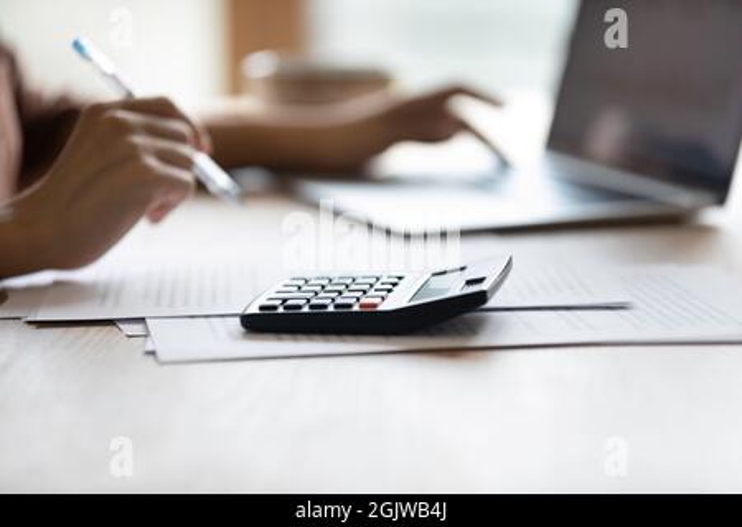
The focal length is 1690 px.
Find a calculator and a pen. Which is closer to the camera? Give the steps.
Calculator: pixel (376, 300), depth: about 77.9 cm
Pen: pixel (200, 158), depth: about 103.1 cm
Comparison: 77.9 < 103.1
Closer to the camera: calculator
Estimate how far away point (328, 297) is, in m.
0.786
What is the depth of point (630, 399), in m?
0.695
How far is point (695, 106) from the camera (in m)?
1.062
